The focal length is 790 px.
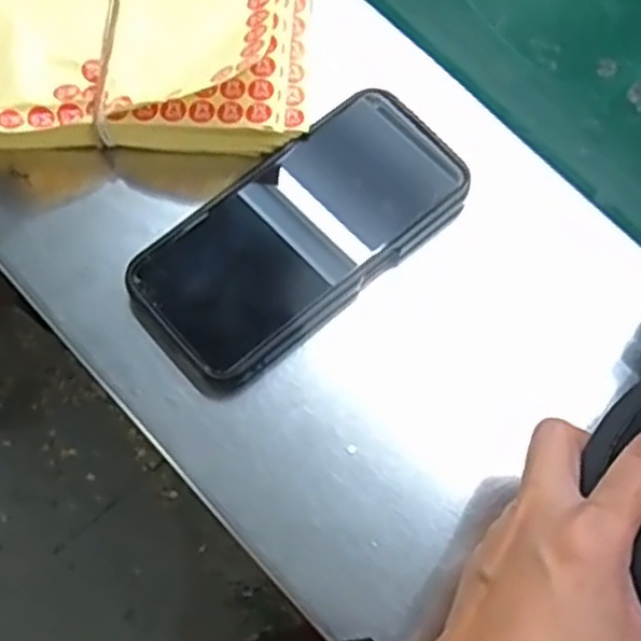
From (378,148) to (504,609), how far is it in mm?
237

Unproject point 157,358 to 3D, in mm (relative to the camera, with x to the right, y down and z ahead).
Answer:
(-77, 18, 379)

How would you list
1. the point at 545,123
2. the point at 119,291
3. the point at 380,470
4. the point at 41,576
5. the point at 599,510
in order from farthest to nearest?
the point at 41,576, the point at 545,123, the point at 119,291, the point at 380,470, the point at 599,510

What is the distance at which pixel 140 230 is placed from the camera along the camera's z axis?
40.5 cm

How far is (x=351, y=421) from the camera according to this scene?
1.219ft

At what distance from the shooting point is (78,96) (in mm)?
406

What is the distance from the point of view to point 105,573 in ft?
3.606

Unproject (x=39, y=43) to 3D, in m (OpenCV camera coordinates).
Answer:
(-0.141, -0.137, 0.417)

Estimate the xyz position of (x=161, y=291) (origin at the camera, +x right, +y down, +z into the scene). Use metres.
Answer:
(-0.076, -0.013, 0.384)

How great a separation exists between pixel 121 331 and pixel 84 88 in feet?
0.403

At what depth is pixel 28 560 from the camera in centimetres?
110.3

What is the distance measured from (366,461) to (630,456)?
0.126 metres

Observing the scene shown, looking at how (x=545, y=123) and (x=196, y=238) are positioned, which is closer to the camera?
(x=196, y=238)

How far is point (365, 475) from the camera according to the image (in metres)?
0.358

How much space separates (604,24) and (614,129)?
0.243 ft

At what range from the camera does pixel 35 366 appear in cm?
119.2

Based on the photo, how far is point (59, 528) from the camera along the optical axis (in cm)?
112.0

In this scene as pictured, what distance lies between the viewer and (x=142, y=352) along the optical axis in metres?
0.380

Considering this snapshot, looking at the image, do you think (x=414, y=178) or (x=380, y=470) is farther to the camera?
(x=414, y=178)

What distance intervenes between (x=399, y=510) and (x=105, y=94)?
0.813 feet

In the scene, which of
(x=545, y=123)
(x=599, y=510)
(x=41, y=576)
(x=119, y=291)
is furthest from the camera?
(x=41, y=576)

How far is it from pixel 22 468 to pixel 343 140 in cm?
91.9
